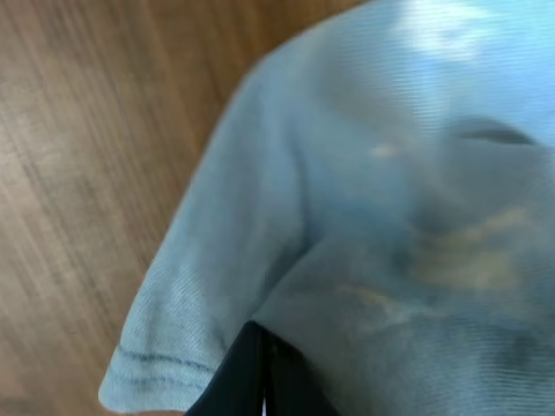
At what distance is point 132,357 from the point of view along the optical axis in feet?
0.304

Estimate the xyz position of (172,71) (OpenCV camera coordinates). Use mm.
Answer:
(-21, -28, 75)

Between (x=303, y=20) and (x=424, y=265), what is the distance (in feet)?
0.202

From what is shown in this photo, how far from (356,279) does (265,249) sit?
2.3 cm

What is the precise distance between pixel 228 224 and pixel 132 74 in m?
0.037

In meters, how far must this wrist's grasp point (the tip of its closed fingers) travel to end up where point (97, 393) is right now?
0.047

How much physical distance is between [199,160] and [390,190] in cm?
4.3

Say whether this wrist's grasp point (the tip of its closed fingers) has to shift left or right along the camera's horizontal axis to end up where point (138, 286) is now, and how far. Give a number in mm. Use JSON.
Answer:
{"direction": "left", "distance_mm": 30}

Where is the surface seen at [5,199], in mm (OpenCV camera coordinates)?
(-59, -2, 79)

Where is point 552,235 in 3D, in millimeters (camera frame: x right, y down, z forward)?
(63, 6, 88)

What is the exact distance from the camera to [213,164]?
0.081 m

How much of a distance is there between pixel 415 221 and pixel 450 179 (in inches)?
0.47

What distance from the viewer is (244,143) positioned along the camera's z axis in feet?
0.264

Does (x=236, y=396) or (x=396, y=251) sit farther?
(x=396, y=251)

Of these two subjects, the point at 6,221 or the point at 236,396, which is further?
the point at 6,221

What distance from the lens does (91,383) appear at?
9.6 cm

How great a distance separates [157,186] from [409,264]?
6.2cm

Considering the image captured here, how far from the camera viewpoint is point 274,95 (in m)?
0.078

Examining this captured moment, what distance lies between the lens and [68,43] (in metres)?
0.071

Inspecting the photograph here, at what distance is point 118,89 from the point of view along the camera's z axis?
7.5 centimetres

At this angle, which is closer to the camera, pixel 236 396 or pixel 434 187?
pixel 236 396

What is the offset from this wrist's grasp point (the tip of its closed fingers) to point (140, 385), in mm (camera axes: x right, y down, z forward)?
(-31, 12, 0)

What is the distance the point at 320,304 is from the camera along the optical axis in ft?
0.294

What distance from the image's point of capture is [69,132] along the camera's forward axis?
76 millimetres
